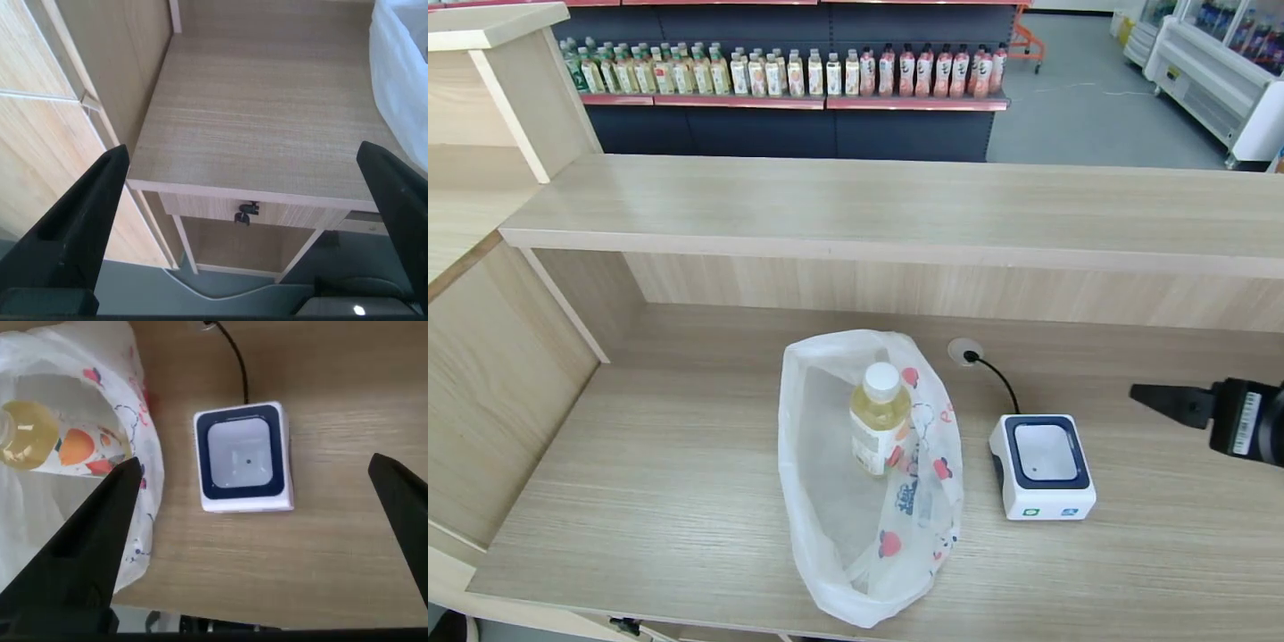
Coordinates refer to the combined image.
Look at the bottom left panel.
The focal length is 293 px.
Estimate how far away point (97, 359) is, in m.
0.308
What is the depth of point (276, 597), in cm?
33.5
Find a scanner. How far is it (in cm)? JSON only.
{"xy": [244, 455], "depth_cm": 29.7}
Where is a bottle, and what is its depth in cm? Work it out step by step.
Position in the image: (31, 442)
Endpoints: (36, 470), (44, 406)
Span in pixels = √((44 - 36)² + (470 - 406)²) = 64 px
Physical span ≈ 6.3 cm
Depth = focal length · physical span / span in pixels = 293 · 6.3 / 64 = 28.8 cm
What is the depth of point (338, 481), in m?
0.329
